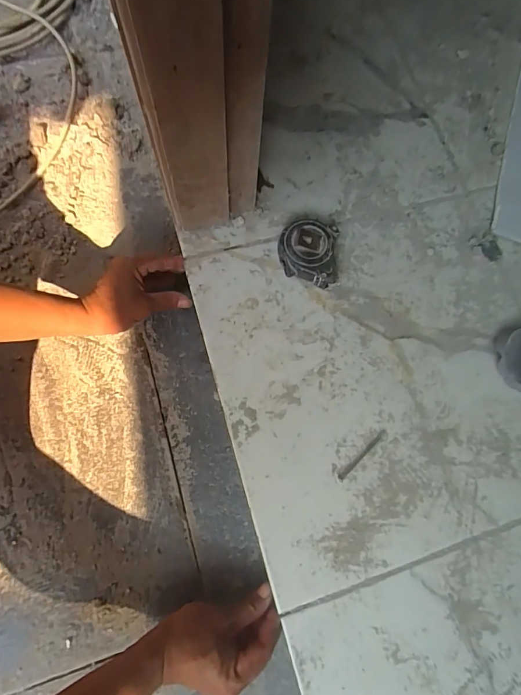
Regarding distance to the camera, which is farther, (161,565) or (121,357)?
(121,357)

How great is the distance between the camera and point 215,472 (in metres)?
0.449

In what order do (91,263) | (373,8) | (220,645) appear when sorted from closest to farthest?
(220,645)
(91,263)
(373,8)

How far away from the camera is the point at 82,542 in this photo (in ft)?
1.405

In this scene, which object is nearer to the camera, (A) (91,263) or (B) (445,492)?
(B) (445,492)

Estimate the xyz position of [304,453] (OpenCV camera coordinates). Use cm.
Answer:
(5.0, 11.6, 41.4)

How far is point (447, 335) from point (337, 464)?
21.1 cm

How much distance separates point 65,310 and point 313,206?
0.322 metres

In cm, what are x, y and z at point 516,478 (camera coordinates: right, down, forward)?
(29.5, 15.1, 42.5)

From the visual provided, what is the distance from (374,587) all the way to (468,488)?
0.491ft

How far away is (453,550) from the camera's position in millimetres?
404

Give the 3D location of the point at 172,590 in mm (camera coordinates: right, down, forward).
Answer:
(-96, 266, 421)

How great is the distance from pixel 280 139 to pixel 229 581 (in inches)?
21.96

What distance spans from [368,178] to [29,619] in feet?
2.158

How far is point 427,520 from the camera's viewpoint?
0.408 metres

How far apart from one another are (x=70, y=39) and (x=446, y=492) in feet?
2.802

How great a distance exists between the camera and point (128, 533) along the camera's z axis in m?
0.432

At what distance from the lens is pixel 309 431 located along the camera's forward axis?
0.419 meters

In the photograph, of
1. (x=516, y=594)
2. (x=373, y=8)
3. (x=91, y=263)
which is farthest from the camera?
(x=373, y=8)

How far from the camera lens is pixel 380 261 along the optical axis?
0.472m

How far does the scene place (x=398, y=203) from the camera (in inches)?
19.37

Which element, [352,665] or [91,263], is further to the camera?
[91,263]

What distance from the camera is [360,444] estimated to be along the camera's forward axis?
41.9cm
